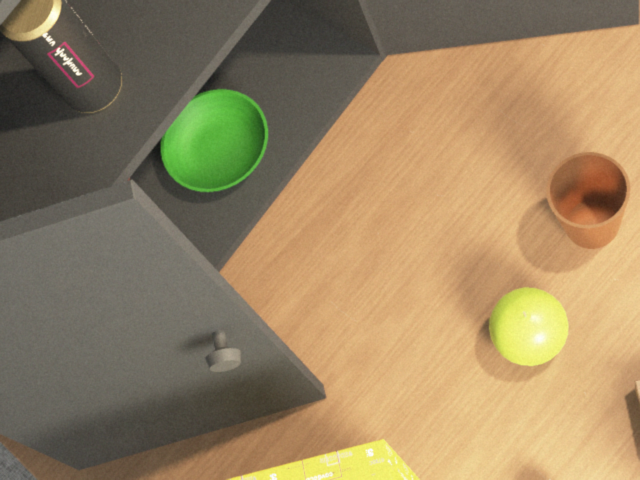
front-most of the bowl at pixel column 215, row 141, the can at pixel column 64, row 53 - the can
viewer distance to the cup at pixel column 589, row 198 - 4.1 feet
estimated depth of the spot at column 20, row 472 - 7.2 feet
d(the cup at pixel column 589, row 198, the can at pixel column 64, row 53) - 1.7 feet
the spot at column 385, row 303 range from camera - 4.2 feet
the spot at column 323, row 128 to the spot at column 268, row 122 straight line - 0.2 feet
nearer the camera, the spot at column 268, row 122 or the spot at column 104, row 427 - the spot at column 104, row 427
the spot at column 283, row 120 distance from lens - 4.4 feet
